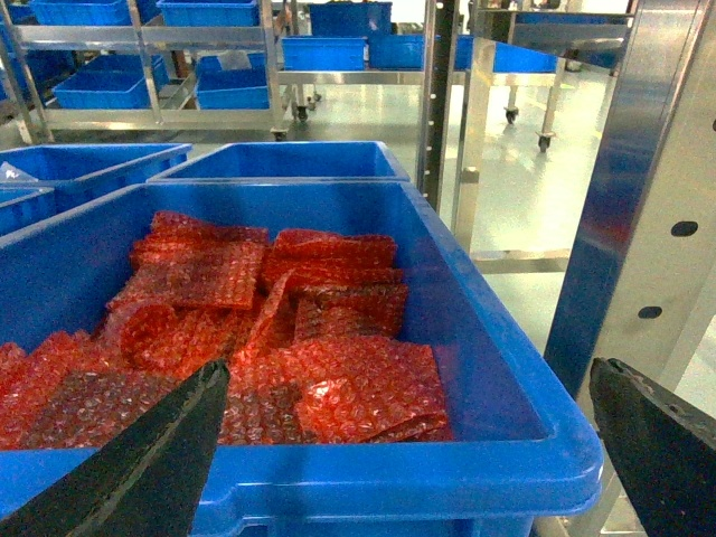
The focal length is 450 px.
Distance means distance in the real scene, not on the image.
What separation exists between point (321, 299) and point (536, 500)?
34.6 cm

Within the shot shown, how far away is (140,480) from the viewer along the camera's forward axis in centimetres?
6.7

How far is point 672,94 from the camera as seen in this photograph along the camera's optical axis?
7.42 inches

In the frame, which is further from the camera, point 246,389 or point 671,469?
point 246,389

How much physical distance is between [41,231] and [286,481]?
1.151 feet

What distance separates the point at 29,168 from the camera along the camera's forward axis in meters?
0.932

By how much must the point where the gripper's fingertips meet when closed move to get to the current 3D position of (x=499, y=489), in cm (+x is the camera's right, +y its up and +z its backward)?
(3.1, -4.0, -3.2)

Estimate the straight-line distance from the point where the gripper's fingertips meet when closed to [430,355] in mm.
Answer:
236

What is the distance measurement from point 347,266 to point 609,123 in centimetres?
30.4

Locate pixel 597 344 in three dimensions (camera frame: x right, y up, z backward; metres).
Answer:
(0.133, -0.037, -0.255)

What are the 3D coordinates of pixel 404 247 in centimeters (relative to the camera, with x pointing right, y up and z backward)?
(4.2, 3.2, -47.7)

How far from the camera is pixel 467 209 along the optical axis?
0.850 meters

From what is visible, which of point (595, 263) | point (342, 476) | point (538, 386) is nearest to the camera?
point (342, 476)

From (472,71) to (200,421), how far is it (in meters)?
0.812

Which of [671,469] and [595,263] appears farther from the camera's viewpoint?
[595,263]

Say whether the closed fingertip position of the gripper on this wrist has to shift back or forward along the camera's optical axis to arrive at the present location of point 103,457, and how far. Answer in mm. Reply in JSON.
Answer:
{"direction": "back", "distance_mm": 32}

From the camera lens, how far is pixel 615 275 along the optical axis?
23.4cm

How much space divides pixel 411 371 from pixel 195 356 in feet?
0.535

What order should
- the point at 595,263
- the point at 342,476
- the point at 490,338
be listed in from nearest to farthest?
1. the point at 342,476
2. the point at 490,338
3. the point at 595,263

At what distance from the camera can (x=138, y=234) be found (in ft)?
1.725

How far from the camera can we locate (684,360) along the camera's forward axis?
0.305 metres

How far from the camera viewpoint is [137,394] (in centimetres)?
27.5

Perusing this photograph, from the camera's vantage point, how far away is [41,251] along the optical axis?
36.6 centimetres

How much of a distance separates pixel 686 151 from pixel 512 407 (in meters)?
0.137

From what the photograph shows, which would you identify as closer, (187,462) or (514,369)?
(187,462)

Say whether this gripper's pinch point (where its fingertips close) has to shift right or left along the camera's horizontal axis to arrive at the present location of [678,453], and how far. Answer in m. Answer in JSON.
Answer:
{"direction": "right", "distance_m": 0.045}

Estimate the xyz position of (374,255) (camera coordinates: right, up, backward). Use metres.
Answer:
(0.011, 0.025, -0.494)
